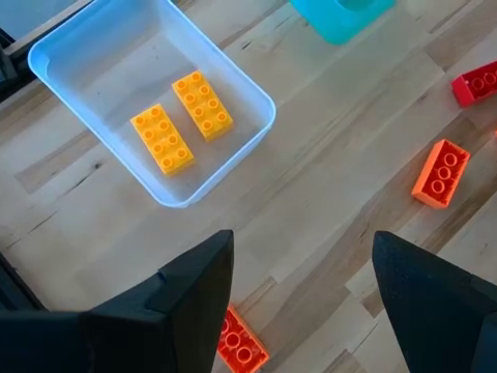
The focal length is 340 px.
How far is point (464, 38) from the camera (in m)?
0.39
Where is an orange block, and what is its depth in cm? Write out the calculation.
Pixel: (436, 185)
Edge pixels: (425, 166), (457, 182)
Apparent size = √((457 - 425)² + (182 - 166)²) = 36 px
Real size ≈ 3.7 cm
Depth = focal length × real size / apparent size = 340 × 3.7 / 36 = 34.9 cm
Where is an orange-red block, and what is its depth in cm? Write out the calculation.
Pixel: (242, 352)
Edge pixels: (221, 355), (251, 331)
Apparent size = √((251 - 221)² + (355 - 331)²) = 38 px
Real size ≈ 3.3 cm
Depth = focal length × real size / apparent size = 340 × 3.3 / 38 = 29.5 cm
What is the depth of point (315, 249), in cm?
33.6
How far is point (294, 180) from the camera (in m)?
0.35
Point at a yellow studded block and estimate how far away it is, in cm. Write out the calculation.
Pixel: (192, 88)
Edge pixels: (185, 76), (221, 134)
Apparent size = √((221 - 185)² + (134 - 76)²) = 68 px
Real size ≈ 6.8 cm
Depth = focal length × real size / apparent size = 340 × 6.8 / 68 = 34.0 cm
